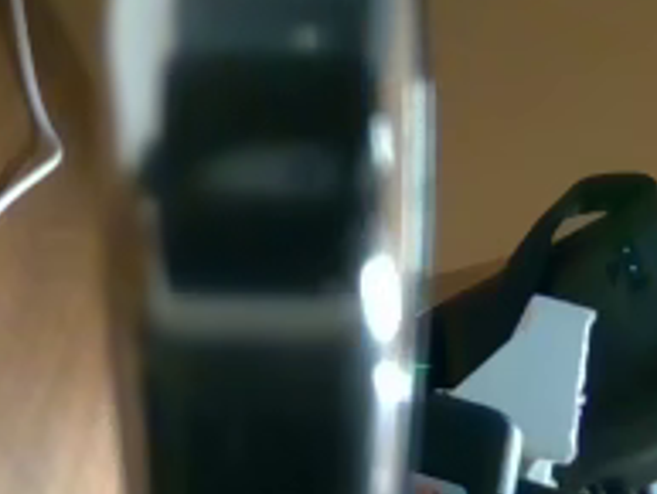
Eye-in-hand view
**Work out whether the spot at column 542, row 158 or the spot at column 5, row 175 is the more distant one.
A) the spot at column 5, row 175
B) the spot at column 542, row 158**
B

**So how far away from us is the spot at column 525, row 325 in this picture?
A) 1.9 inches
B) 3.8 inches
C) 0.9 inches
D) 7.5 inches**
D

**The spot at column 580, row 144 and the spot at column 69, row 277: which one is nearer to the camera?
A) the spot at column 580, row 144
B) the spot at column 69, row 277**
B

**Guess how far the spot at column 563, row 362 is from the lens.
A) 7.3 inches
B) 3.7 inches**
A

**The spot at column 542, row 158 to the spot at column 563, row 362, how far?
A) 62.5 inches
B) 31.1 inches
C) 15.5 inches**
B

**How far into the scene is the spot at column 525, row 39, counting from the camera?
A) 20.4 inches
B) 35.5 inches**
B

